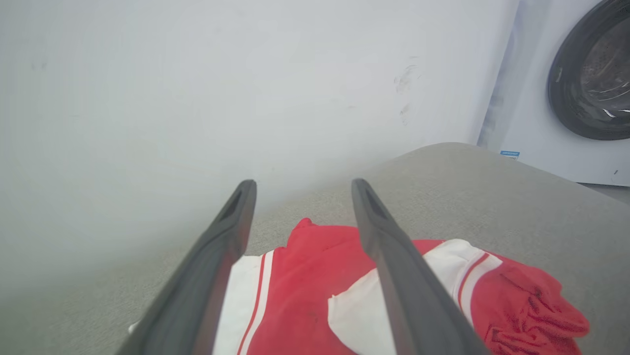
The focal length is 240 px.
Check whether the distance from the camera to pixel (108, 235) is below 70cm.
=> Yep.
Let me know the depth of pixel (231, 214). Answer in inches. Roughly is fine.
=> 3in.
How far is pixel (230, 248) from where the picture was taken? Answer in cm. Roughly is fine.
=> 8cm.
